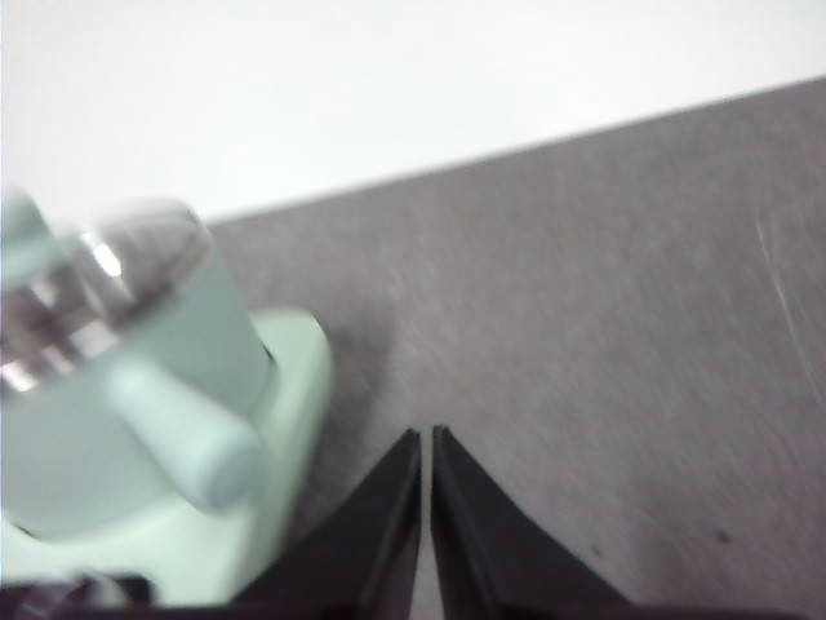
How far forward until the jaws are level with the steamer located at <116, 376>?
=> 4.5 inches
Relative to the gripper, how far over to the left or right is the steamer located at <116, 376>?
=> Left by 5.1 inches
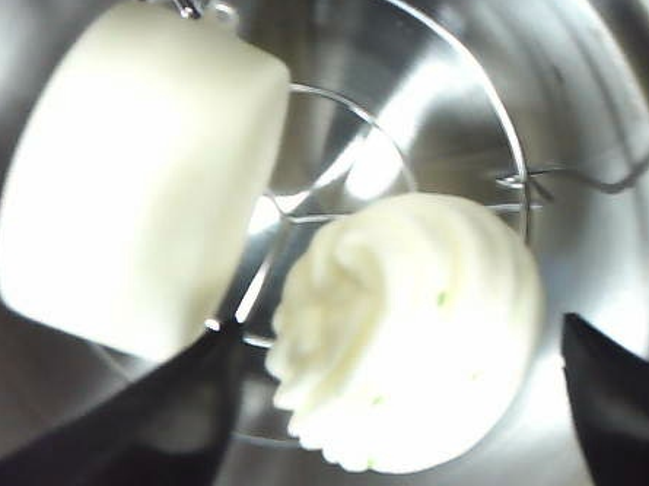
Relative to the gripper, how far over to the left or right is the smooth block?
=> Left by 1.7 inches
